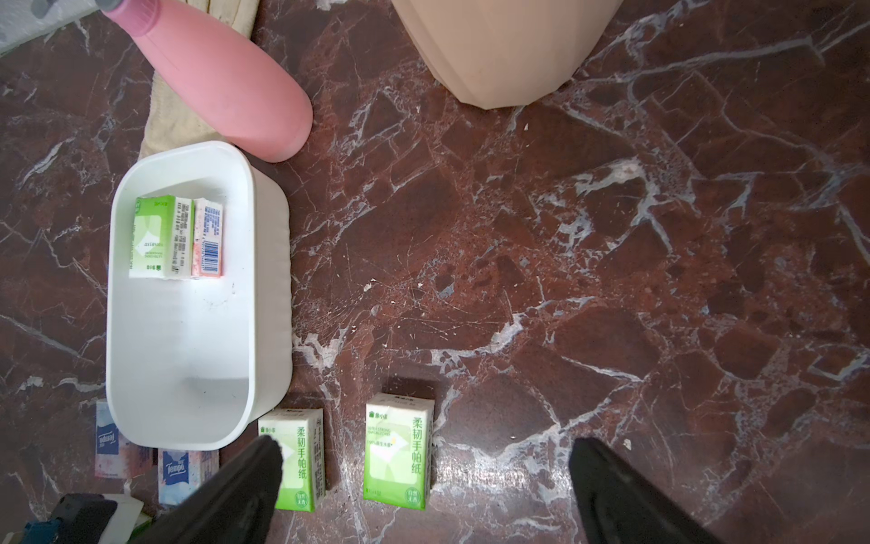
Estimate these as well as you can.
Prompt: To touch the green packet located at (397, 416) and then the pink spray bottle located at (228, 80), should the gripper travel to the right or left?
Response: Left

Prompt: Told to pick the object farther left in the photo, which should the robot choose: the pink spray bottle located at (228, 80) or the green packet located at (397, 416)?
Response: The pink spray bottle

